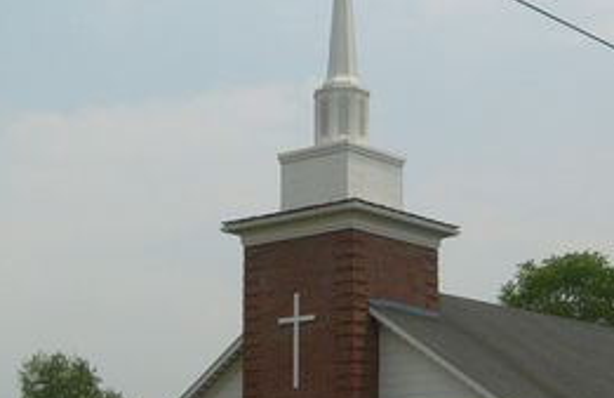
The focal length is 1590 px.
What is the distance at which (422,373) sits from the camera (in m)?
37.5

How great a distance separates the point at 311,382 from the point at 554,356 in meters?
8.15

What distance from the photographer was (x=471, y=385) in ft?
119

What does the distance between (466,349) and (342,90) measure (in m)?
7.00

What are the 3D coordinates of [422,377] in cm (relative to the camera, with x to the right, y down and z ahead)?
(272, 421, 3752)

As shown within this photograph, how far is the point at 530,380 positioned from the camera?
39.0m

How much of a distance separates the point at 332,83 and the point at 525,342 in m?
9.82

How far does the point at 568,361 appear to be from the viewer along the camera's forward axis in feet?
143

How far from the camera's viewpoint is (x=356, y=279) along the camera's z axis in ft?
124

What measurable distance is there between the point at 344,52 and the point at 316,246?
4.86m

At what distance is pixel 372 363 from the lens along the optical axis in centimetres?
3823

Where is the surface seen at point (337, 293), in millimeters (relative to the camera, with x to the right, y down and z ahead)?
(732, 2244, 37985)

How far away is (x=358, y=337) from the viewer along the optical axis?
3780 centimetres

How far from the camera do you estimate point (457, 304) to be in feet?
143

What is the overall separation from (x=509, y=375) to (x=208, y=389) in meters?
8.89

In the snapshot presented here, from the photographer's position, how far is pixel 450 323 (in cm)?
4080

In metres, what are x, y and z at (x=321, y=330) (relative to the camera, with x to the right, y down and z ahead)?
(0.34, 3.17, 38.35)

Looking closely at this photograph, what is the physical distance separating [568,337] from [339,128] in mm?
12500
